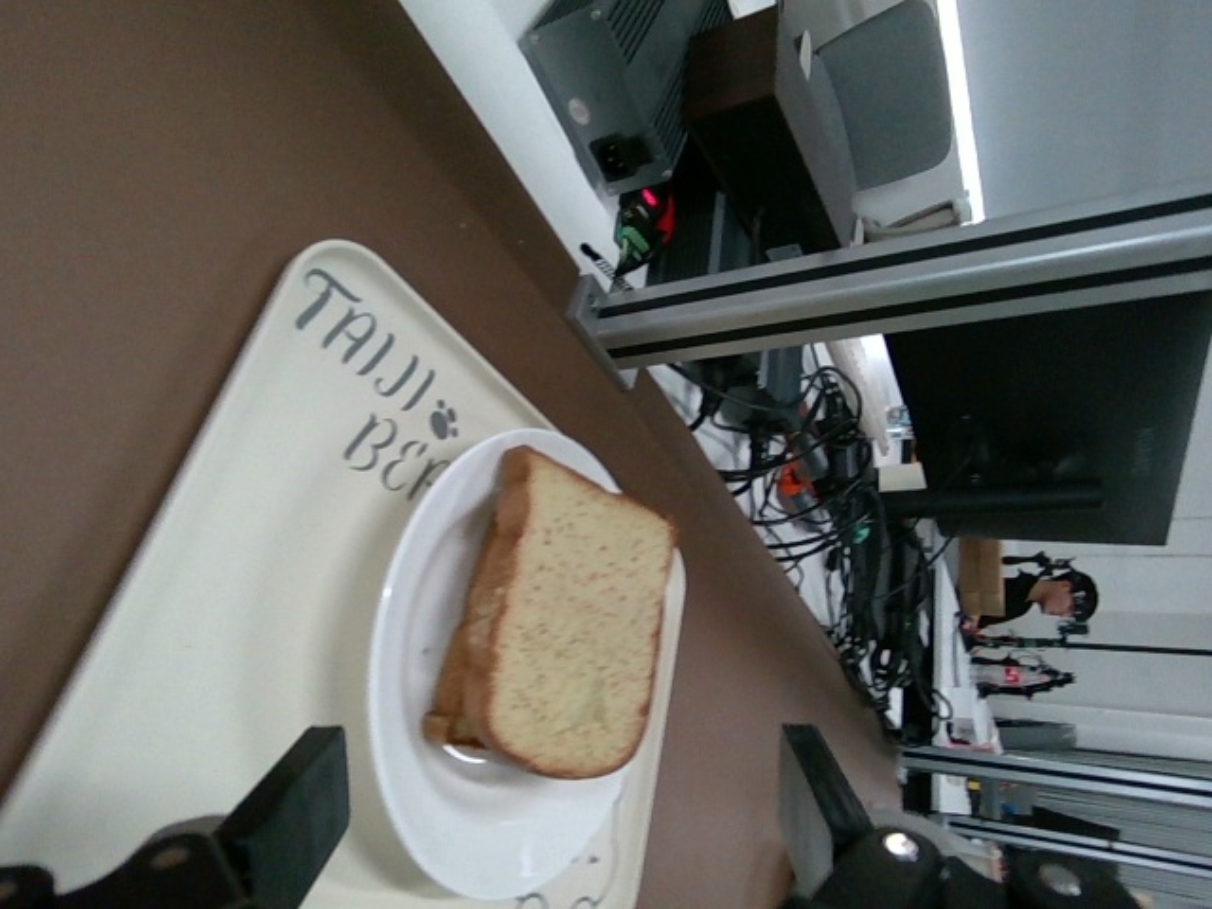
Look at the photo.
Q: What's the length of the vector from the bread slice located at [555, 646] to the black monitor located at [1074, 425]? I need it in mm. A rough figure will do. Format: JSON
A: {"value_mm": 822}
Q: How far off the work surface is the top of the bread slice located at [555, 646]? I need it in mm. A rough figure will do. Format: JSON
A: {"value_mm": 75}
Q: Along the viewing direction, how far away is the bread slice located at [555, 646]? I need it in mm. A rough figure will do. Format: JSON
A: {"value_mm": 341}
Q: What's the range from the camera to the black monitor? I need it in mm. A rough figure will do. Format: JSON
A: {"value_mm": 894}
